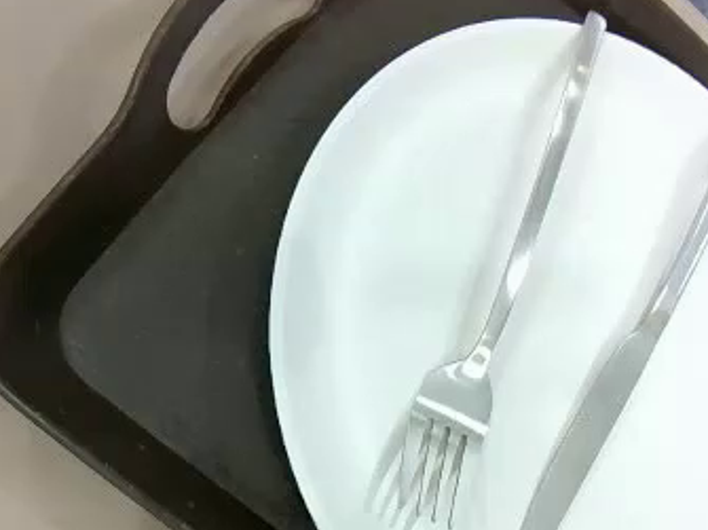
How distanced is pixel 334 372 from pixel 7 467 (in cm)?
10.8

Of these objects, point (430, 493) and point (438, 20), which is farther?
point (438, 20)

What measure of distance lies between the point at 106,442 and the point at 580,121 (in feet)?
0.717

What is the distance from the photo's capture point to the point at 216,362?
0.794 ft

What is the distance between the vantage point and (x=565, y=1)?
321 millimetres

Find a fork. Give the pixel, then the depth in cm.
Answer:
(510, 290), 26.9 cm

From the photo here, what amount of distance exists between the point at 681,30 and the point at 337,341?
0.221 metres

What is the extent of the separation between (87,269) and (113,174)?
32 millimetres

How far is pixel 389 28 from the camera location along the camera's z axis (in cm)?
29.0

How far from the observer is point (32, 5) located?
9.94 inches

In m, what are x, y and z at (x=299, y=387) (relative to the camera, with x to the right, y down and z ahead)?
(-0.017, 0.037, 0.230)

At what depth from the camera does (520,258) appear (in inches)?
10.75

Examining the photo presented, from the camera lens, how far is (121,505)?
22.3 cm

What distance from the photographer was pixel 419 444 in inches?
10.02

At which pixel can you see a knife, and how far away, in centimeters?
[647, 334], 28.8 centimeters

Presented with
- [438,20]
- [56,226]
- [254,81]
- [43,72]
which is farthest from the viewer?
[438,20]

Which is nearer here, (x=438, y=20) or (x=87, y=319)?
(x=87, y=319)

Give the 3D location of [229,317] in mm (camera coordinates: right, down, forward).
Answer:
(-40, 17, 247)

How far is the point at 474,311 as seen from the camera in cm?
27.1
